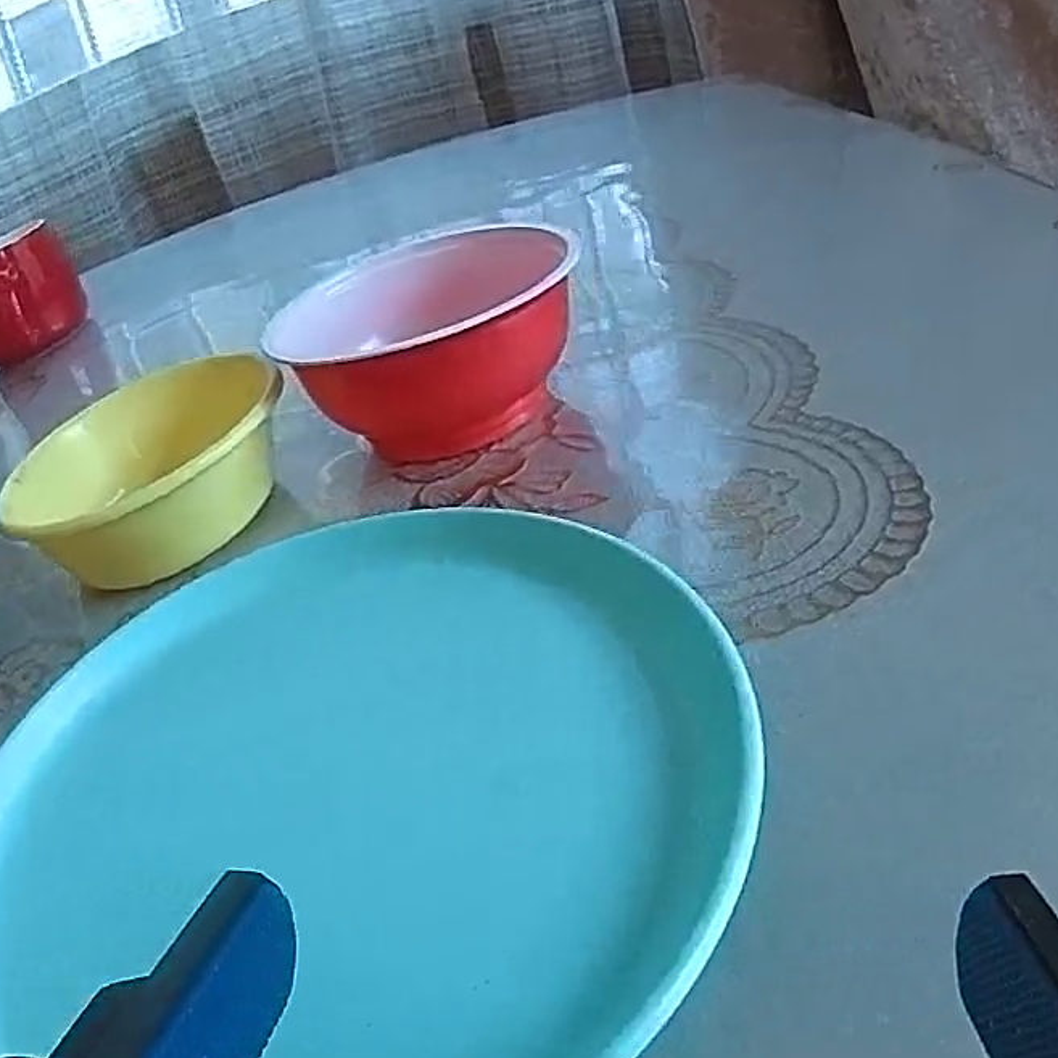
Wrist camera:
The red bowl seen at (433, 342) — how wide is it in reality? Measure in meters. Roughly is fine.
0.09m
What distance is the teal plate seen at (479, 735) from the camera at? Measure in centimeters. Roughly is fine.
23cm
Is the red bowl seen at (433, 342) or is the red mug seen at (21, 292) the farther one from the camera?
The red mug
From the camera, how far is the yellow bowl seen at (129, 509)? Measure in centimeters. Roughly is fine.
28cm
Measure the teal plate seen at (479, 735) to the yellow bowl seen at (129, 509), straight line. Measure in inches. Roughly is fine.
6in
